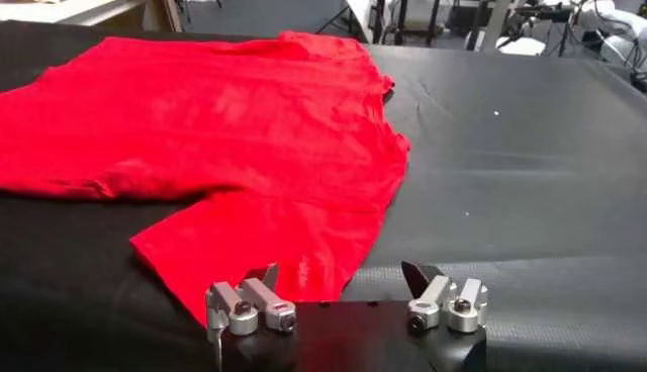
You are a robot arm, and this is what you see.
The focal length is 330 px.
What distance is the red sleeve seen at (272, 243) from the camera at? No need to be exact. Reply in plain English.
Depth: 10 inches.
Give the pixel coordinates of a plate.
I don't see the plate anywhere in the frame.
